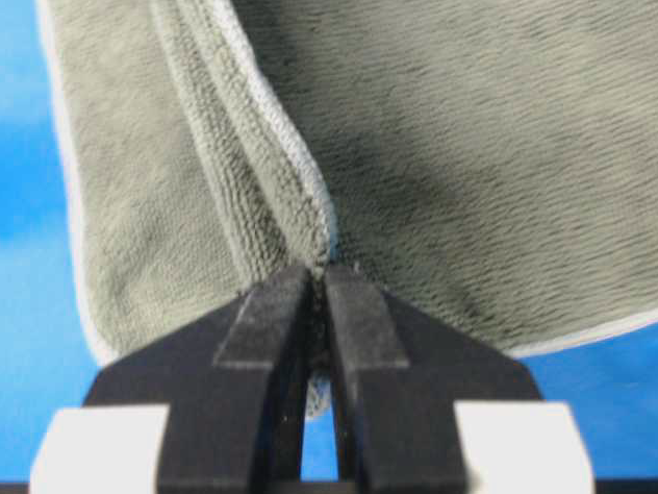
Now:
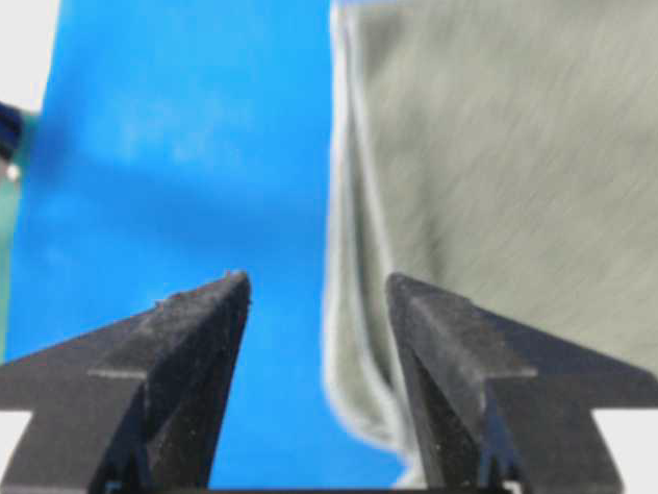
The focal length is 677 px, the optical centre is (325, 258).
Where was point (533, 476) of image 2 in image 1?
on the gripper
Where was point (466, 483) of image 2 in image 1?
on the gripper
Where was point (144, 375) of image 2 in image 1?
on the gripper
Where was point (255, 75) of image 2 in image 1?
out of view
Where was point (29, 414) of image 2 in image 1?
on the gripper
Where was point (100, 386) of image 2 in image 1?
on the gripper
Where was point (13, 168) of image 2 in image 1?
out of view
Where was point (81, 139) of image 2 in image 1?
out of view
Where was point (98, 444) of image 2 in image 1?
on the gripper
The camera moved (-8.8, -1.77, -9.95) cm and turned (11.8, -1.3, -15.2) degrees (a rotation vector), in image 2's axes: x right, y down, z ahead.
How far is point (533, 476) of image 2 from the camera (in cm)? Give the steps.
Same point in image 1: it moves with the camera, so can't triangulate
Depth by eye ≈ 7.7 cm
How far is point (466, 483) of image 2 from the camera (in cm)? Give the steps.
Same point in image 1: it moves with the camera, so can't triangulate
Depth by eye ≈ 11.4 cm
